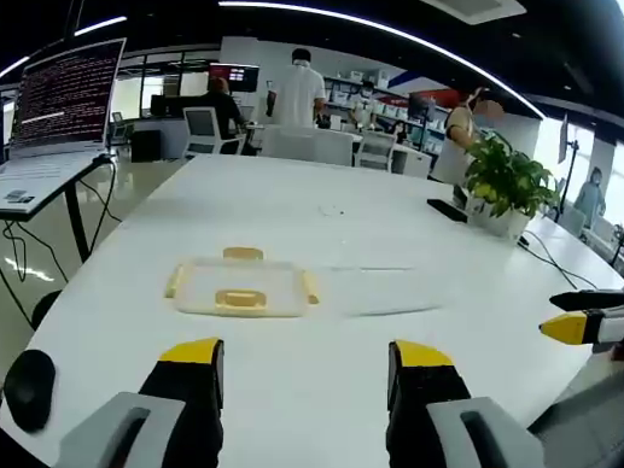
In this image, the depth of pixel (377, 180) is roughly 1.036 meters.
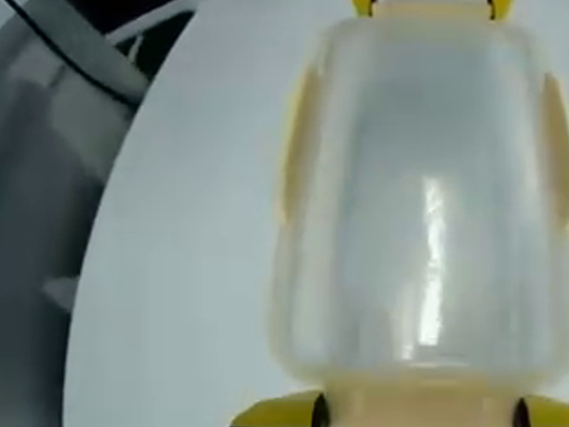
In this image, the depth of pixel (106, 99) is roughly 0.361 meters.
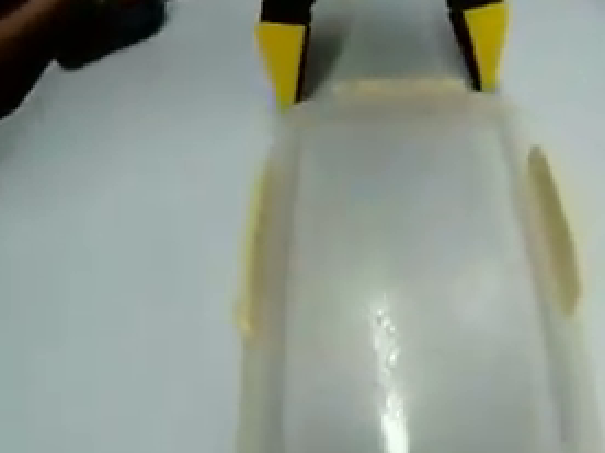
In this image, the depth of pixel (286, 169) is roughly 0.203 meters.
